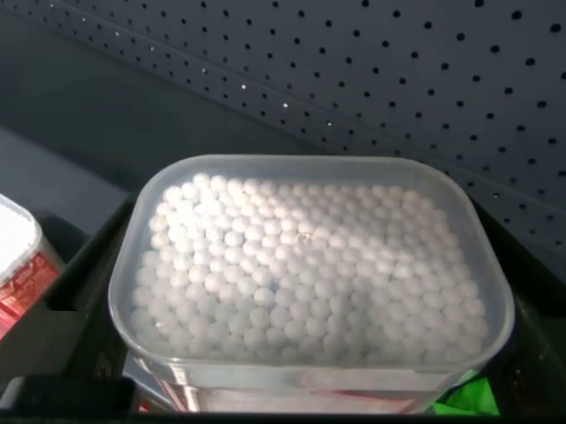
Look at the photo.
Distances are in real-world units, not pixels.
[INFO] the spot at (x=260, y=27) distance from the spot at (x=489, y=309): 355 mm
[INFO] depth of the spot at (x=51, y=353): 68 mm
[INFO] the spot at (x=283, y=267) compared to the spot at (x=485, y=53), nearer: the spot at (x=283, y=267)
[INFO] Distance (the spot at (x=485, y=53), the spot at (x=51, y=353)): 333 mm
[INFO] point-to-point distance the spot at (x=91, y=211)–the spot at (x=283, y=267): 335 mm
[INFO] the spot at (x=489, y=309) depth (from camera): 83 mm
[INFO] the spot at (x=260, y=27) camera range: 373 mm
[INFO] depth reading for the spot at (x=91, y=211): 366 mm
